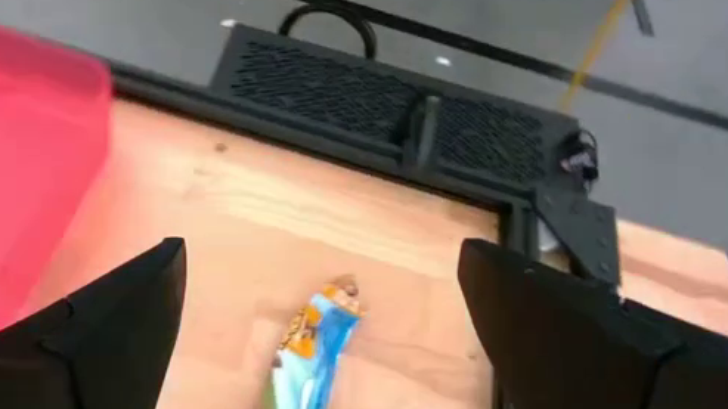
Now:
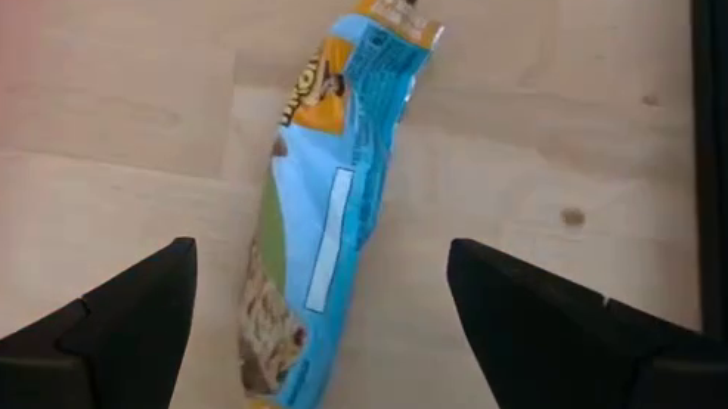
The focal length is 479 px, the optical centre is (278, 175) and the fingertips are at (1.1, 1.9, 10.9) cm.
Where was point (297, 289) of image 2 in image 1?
out of view
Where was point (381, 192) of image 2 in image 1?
[328, 394]
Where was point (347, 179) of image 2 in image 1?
[311, 384]
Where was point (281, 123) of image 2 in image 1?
[279, 348]
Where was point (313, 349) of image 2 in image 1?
out of view
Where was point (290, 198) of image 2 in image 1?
[283, 395]
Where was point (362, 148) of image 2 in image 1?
[321, 369]
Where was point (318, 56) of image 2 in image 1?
[302, 312]
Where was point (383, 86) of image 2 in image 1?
[335, 335]
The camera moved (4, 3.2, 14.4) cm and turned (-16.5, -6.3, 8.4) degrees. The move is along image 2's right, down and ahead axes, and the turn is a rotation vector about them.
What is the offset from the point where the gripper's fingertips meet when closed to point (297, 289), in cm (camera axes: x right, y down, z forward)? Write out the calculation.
In image 1: out of view, so can't triangulate
Depth ≈ 12.8 cm
Right of the camera = (x - centre x) * depth / focal length = (297 - 278) * 12.8 / 479 = 0.5 cm
Down from the camera = (y - centre y) * depth / focal length = (289 - 175) * 12.8 / 479 = 3.0 cm
Offset = (right, down, depth) - fingertips = (0.5, 3.0, 12.8) - (1.1, 1.9, 10.9) = (-0.6, 1.1, 1.9) cm
Between the fingers? maybe
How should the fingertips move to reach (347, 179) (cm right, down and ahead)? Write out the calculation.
In image 1: (311, 384)
Lens distortion: too large to triangulate
Depth ≈ 13.8 cm
Right of the camera = (x - centre x) * depth / focal length = (347 - 278) * 13.8 / 479 = 2.0 cm
Down from the camera = (y - centre y) * depth / focal length = (179 - 175) * 13.8 / 479 = 0.1 cm
Offset = (right, down, depth) - fingertips = (2.0, 0.1, 13.8) - (1.1, 1.9, 10.9) = (0.9, -1.8, 2.9) cm
Between the fingers? no
